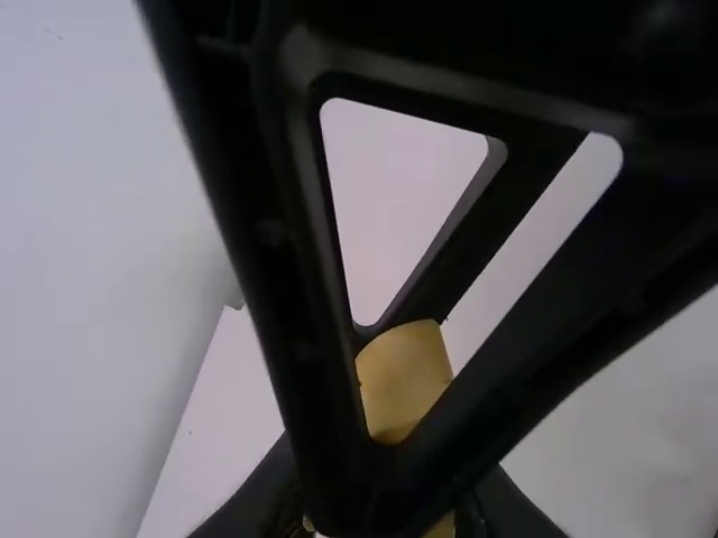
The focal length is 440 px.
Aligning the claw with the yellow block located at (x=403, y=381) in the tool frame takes 0.6 centimeters to the right and 2.2 centimeters up.
